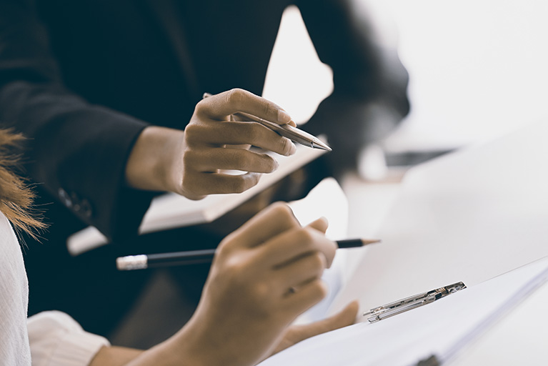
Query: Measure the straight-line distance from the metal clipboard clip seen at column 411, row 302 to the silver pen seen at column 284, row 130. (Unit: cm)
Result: ~16.4cm
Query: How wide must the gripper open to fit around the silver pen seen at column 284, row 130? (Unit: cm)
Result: ~0.8cm
